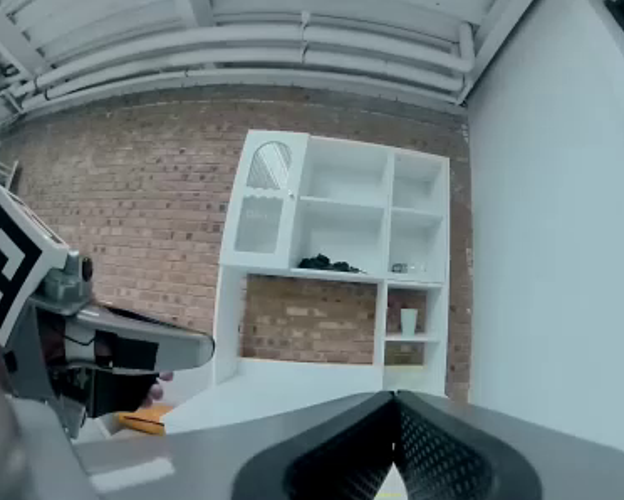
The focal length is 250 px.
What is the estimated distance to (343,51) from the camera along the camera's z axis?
1385 millimetres

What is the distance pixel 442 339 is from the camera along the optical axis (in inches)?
37.62

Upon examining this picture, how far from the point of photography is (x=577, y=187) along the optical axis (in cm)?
56.3

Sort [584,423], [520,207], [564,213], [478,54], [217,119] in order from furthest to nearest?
[217,119] > [478,54] > [520,207] > [564,213] > [584,423]

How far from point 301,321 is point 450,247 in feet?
3.157

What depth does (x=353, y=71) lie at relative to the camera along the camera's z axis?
148.9 centimetres

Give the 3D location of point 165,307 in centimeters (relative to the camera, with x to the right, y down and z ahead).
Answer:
(-85.3, 30.6, 144.5)

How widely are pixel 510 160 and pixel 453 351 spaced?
3.674 ft

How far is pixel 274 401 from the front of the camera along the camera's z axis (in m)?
0.917

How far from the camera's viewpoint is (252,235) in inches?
44.74

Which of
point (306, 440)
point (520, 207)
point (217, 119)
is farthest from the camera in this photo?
point (217, 119)

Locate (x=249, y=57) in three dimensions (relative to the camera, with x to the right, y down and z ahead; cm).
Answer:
(-46.0, -117.4, 146.3)

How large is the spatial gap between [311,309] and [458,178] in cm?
123.5

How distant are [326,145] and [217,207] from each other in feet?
2.384

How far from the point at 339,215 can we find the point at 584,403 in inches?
51.36

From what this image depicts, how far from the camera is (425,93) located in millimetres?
1429

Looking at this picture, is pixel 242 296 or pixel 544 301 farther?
pixel 242 296

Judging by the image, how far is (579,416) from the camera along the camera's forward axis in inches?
15.75

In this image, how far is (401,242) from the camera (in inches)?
51.34

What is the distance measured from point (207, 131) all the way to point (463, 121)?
1.767 metres

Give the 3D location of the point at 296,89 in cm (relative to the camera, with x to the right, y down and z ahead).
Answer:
(-16.5, -110.0, 168.9)

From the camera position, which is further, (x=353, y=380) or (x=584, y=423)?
(x=353, y=380)

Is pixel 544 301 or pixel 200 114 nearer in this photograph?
pixel 544 301
